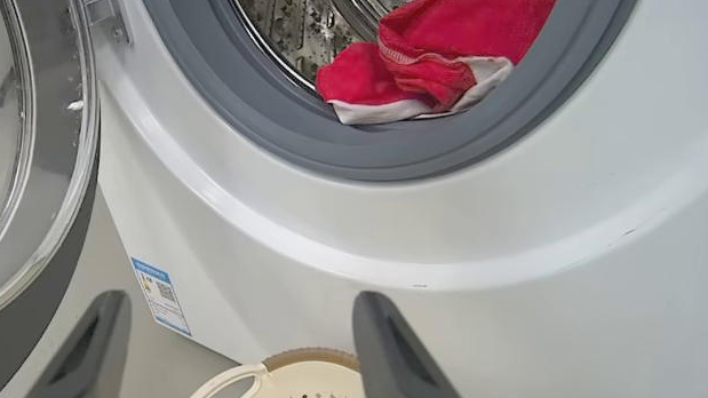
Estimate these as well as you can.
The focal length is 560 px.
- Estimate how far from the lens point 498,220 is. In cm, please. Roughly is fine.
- Its depth is about 37 cm.
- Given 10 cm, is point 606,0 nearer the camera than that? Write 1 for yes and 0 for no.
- 0
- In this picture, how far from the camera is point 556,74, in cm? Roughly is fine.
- Point 556,74 sits about 31 cm away.
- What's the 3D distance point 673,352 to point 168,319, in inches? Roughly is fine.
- Best guess: 21 in.
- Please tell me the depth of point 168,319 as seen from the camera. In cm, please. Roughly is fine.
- Maybe 67 cm.
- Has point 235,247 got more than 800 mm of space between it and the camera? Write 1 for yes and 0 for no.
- 0
